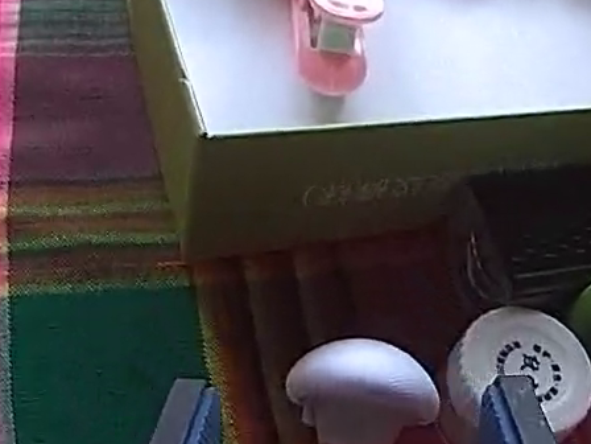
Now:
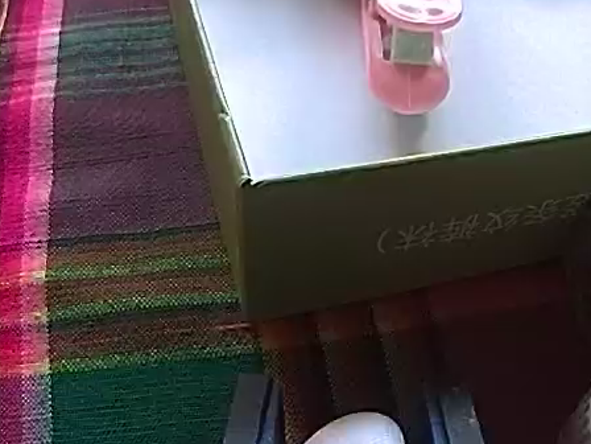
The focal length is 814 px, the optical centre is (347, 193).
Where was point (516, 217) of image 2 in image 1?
[418, 184]
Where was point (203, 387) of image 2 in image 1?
[144, 314]
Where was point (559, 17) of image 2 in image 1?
[466, 22]
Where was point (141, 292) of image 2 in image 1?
[91, 231]
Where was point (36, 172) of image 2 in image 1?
out of view
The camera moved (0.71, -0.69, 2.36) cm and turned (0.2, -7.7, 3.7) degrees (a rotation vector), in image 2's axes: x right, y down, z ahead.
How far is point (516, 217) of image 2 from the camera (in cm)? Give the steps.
Match in image 1: (418, 184)
Lens distortion: small
Without the rotation = (418, 184) rotated by (-0.2, 7.7, -3.7) degrees = (529, 178)
Disparity in y = 178 - 217 = -39 px
Pixels from centre = 178 - 193 = -15 px
Depth = (focal length × move down - pixels from centre × move ahead) / disparity = (814 × (-0.69) - (-15) × 2.36) / (-39) = (-561.66 - (-35.4)) / (-39) = -526.26 / (-39) = 13.5 cm
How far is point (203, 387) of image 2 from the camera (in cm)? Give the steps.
Match in image 1: (144, 314)
Lens distortion: too large to triangulate
Estimated depth ≈ 13.1 cm
